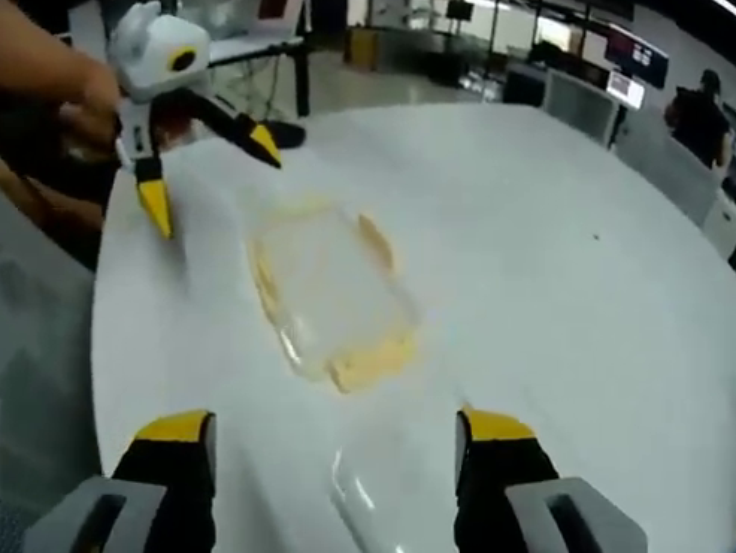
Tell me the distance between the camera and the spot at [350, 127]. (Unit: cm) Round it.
Roughly 52 centimeters from the viewpoint.
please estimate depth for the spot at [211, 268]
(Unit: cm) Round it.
That's 27 centimeters.
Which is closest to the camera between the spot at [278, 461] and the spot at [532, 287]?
The spot at [278, 461] sits closer.
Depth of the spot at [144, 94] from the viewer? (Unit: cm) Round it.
I'd estimate 18 centimeters.
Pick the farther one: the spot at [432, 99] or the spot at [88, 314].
The spot at [432, 99] is further.
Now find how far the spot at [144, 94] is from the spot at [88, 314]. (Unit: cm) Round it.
roughly 22 centimeters
